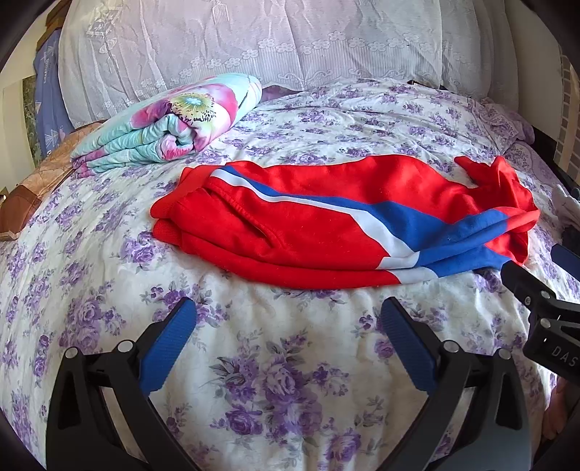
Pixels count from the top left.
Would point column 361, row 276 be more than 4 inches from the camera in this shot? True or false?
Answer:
true
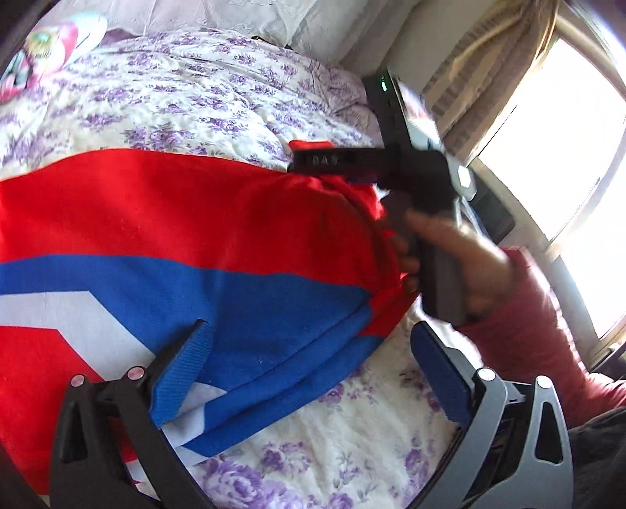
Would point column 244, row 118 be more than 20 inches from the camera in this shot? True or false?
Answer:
false
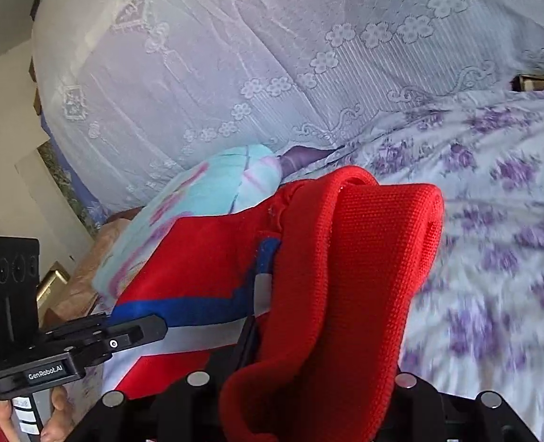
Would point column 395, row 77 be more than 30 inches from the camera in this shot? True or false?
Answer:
false
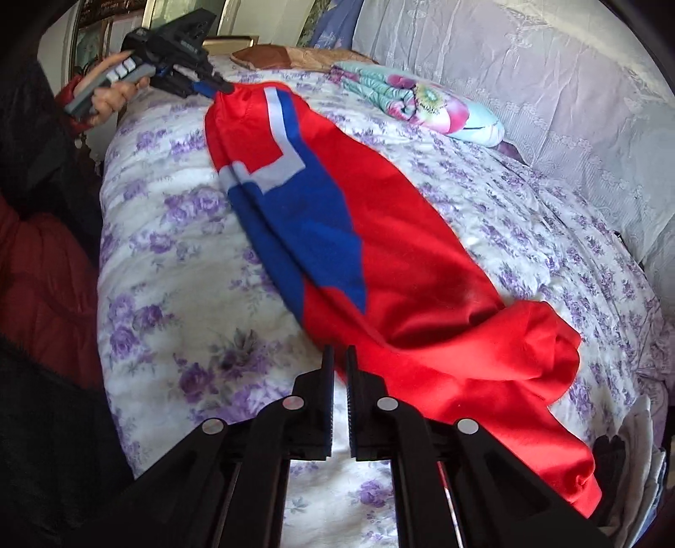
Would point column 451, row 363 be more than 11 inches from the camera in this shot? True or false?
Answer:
false
